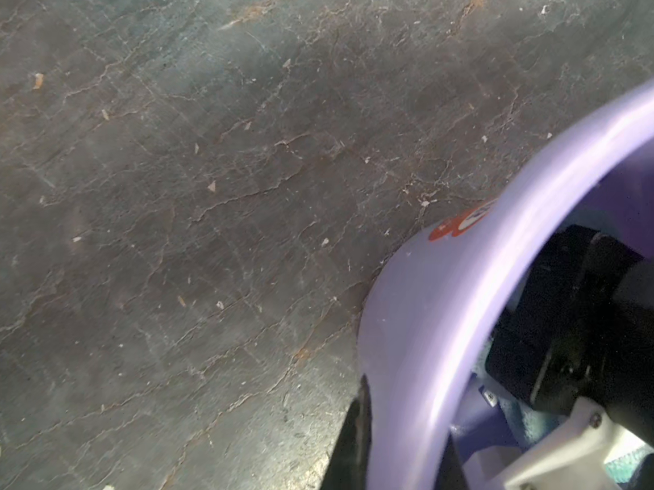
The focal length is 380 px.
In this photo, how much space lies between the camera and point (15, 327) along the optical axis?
0.802 feet

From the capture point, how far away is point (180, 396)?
9.69 inches

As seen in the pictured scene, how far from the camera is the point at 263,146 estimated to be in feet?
0.83

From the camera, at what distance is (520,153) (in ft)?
0.85

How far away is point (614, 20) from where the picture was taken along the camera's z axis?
0.874 ft

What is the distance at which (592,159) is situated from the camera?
60 mm

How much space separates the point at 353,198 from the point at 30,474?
0.23 metres

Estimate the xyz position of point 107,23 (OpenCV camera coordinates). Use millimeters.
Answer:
(-132, -129, 251)

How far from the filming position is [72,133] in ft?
0.81

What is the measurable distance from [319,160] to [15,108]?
174 mm

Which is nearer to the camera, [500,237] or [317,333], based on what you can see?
[500,237]

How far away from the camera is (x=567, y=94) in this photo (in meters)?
0.26

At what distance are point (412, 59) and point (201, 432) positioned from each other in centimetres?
26.2

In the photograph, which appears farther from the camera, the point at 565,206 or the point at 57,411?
the point at 57,411

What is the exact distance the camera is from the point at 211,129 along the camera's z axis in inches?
9.89

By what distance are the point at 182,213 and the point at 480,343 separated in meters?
0.22

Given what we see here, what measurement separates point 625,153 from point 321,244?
19.9cm

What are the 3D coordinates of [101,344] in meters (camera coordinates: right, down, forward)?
(-0.124, 0.052, 0.246)

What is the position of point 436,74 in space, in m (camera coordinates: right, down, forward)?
(0.079, -0.115, 0.258)

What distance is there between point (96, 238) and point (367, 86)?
0.19 m

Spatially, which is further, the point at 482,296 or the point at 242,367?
the point at 242,367
